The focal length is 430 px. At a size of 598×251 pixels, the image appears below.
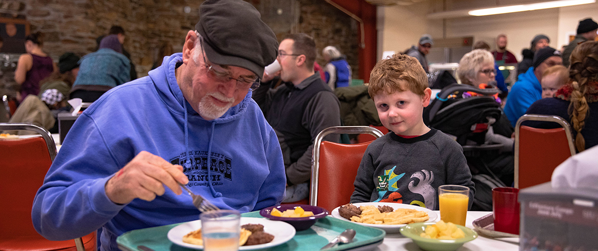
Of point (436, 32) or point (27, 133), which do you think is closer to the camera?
point (27, 133)

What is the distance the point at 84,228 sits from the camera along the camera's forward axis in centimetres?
97

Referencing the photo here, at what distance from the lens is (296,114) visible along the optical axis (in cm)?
272

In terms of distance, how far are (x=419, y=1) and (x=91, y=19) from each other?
25.4ft

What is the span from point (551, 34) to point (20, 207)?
11.5 m

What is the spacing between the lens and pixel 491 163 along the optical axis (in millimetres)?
2834

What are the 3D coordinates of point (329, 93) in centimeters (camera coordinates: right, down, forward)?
(20, -21, 274)

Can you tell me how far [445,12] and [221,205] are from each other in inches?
436

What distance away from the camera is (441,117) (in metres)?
2.74

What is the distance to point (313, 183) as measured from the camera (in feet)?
5.65

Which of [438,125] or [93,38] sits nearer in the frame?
[438,125]

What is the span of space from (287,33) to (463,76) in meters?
6.87

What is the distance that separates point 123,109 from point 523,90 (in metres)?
3.58

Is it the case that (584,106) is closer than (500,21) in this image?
Yes

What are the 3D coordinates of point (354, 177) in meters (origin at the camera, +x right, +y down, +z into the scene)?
(0.22, 0.21, 1.73)

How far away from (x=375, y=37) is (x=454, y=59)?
6.66ft

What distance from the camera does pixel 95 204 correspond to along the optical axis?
90 centimetres

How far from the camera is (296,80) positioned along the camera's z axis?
9.75ft

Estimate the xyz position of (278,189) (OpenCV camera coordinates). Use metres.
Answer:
(-0.07, 0.21, 1.41)

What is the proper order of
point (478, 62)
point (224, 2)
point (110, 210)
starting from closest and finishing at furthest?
point (110, 210) < point (224, 2) < point (478, 62)

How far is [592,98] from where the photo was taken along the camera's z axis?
2393mm

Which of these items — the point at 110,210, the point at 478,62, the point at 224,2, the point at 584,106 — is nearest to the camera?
the point at 110,210

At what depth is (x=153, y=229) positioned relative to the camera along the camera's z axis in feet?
3.10
